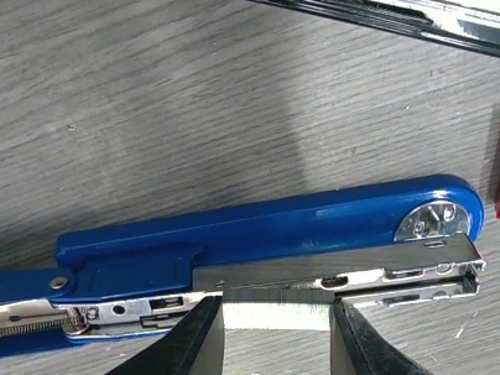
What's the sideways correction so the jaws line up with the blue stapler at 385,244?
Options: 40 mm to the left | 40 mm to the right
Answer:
40 mm to the right
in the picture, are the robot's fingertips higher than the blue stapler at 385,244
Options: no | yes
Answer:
no
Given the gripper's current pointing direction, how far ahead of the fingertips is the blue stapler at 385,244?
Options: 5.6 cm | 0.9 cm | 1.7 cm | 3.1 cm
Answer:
3.1 cm
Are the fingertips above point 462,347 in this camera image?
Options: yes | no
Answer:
yes
